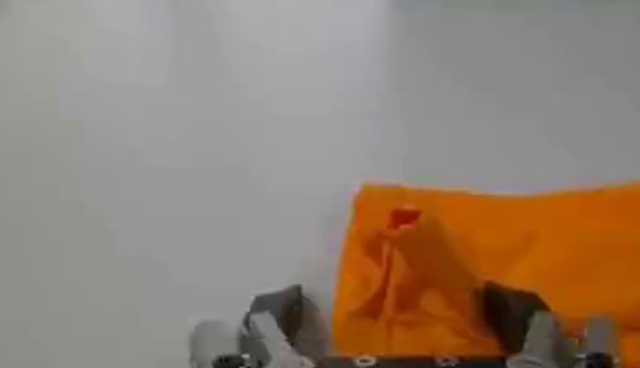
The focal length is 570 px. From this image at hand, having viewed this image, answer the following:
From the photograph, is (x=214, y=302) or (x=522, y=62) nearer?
(x=214, y=302)

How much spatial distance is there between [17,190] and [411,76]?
0.25m

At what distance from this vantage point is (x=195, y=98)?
15.22 inches

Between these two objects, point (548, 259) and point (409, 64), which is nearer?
point (548, 259)

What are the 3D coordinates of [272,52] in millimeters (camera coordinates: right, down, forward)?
(-36, -103, 440)

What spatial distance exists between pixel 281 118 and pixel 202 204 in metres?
0.09

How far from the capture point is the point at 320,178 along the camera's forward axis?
0.30m

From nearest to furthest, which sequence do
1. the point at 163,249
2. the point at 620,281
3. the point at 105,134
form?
the point at 620,281 < the point at 163,249 < the point at 105,134

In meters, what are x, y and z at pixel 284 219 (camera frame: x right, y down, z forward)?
(-0.016, 0.017, 0.276)

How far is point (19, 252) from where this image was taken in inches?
10.70

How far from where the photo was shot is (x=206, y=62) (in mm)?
433

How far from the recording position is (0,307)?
0.803 feet

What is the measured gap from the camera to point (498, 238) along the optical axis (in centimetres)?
24.8

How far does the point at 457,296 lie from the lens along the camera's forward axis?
0.688 ft

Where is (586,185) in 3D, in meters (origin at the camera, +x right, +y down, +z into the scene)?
(0.136, 0.001, 0.278)

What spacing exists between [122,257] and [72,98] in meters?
0.18

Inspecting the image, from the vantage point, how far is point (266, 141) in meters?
0.34

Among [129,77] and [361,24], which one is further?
[361,24]

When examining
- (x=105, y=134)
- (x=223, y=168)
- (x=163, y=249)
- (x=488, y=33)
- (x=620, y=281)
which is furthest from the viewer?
(x=488, y=33)

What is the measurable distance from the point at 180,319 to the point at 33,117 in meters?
0.22

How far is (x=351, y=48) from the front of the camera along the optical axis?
436mm

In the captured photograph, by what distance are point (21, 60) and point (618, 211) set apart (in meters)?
0.44

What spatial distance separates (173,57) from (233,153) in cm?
15.7
